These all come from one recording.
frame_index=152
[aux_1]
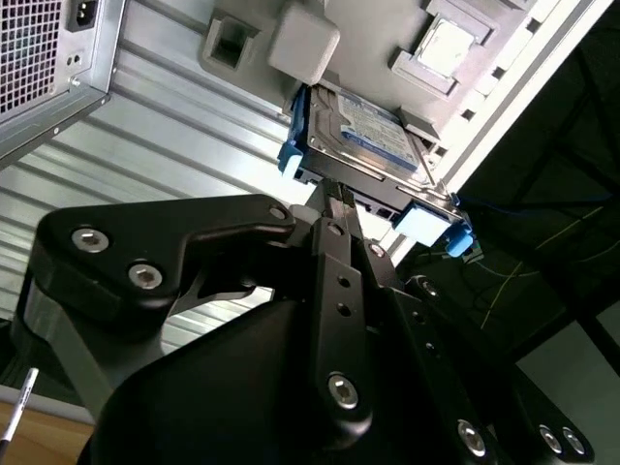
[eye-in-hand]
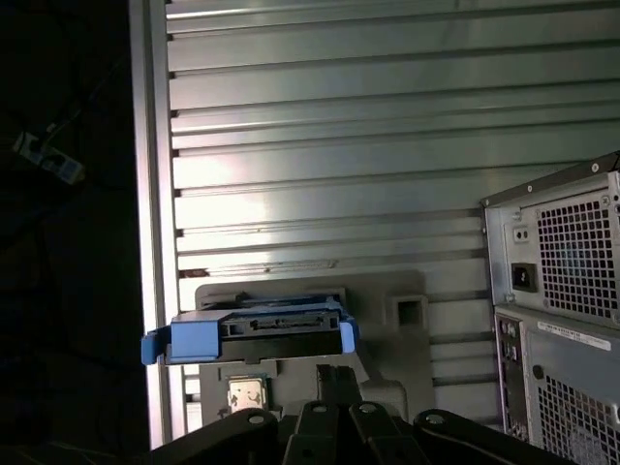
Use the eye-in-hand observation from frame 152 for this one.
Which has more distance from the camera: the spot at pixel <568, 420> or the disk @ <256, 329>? spot at pixel <568, 420>
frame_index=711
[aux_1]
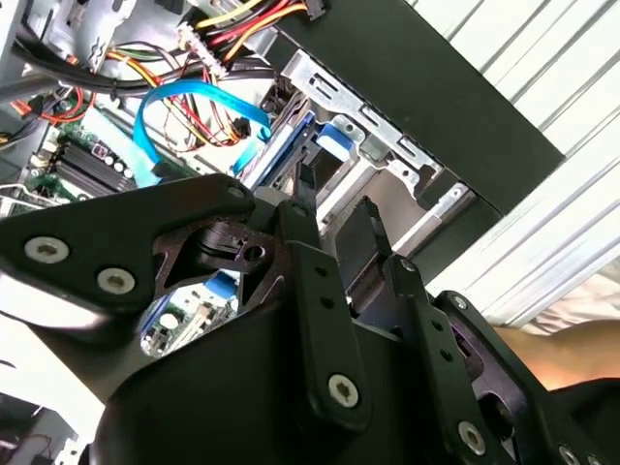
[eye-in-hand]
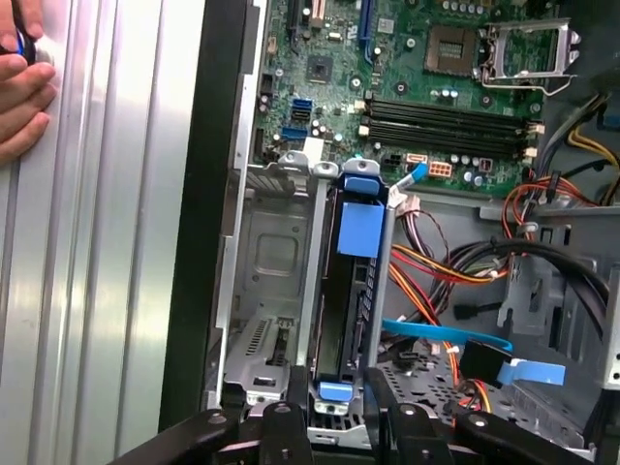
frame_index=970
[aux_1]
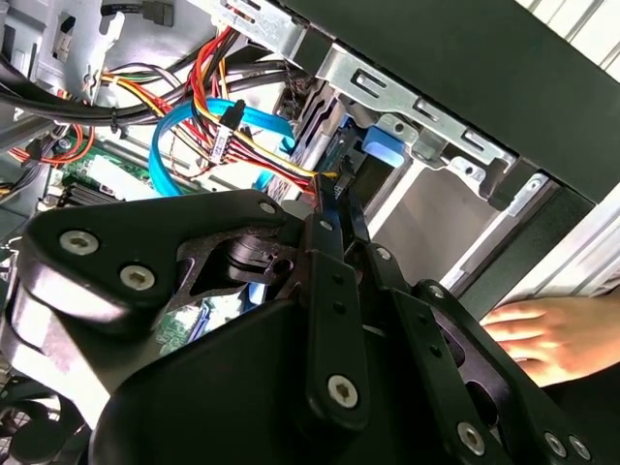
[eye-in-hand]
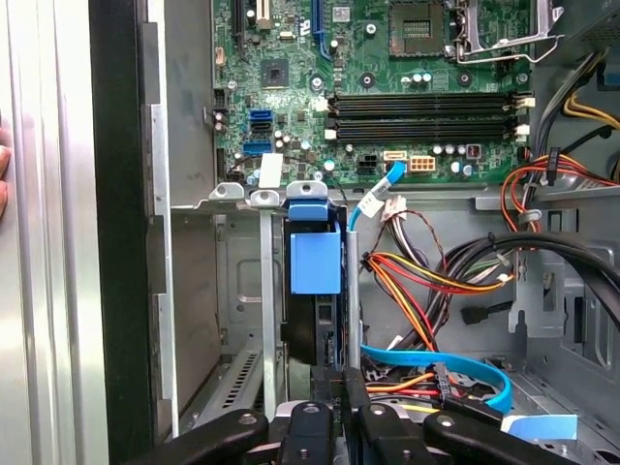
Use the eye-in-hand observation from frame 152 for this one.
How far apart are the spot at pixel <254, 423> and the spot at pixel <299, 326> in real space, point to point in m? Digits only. 0.11
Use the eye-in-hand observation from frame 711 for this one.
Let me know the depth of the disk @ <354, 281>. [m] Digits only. 0.20
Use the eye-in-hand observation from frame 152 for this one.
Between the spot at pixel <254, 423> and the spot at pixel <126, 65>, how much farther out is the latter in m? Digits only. 1.14
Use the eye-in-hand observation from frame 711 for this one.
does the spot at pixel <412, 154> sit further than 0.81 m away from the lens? no
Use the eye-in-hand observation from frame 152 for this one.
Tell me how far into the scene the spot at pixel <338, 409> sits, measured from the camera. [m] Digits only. 0.11
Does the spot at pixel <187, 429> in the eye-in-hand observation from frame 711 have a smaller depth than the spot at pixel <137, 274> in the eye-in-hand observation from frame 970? yes
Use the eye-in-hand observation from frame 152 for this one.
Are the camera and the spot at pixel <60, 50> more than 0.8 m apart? yes
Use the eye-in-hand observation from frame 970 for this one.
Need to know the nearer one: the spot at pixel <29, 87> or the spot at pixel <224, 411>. spot at pixel <224, 411>
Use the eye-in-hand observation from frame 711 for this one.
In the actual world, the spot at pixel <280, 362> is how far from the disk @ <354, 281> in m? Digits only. 0.08
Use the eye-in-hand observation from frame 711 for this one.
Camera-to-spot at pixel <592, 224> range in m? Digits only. 0.26
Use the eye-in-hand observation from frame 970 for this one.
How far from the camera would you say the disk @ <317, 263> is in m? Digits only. 0.16
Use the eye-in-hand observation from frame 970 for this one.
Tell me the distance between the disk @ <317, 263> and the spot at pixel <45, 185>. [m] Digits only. 0.29
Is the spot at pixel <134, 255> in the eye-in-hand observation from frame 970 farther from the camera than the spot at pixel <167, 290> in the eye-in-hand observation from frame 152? no
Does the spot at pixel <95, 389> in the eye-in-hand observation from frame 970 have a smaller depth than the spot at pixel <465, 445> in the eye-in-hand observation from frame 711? no
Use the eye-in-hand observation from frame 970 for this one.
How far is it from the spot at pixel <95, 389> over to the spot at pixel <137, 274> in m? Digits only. 0.25
